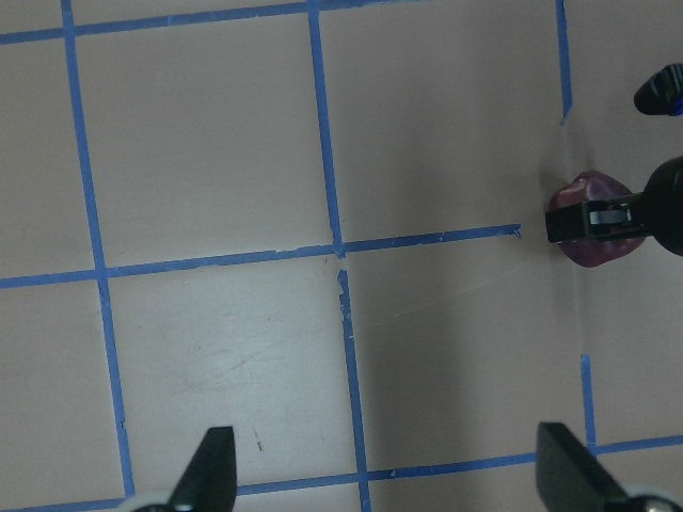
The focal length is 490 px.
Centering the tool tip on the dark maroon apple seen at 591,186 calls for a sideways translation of 21 cm right.
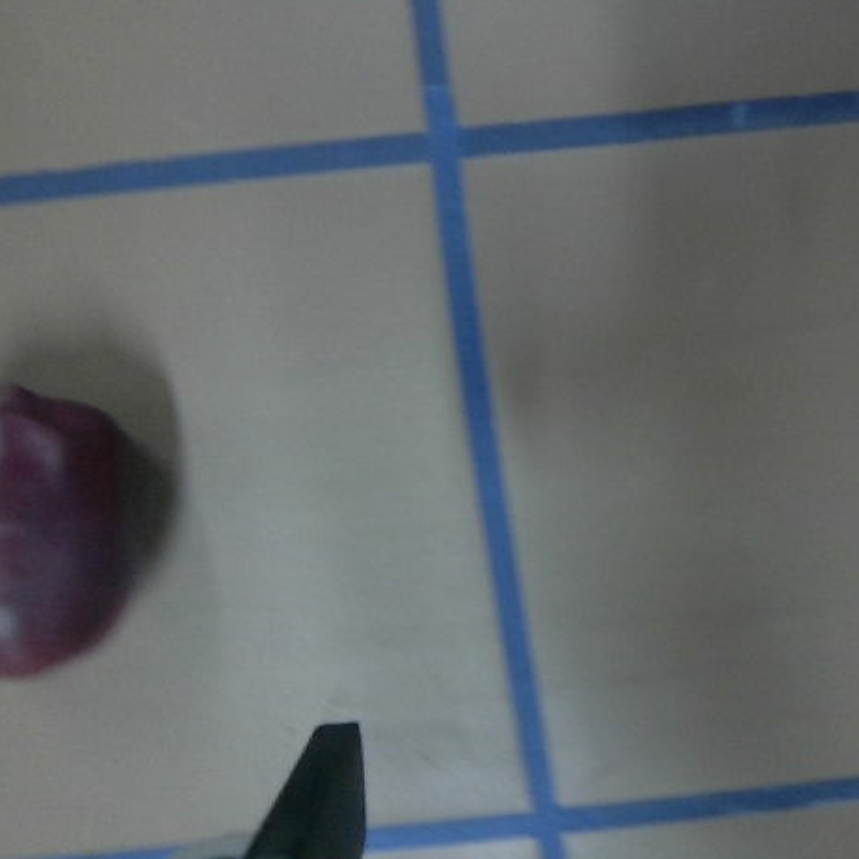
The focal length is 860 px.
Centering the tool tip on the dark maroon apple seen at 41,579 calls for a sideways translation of 17 cm left.
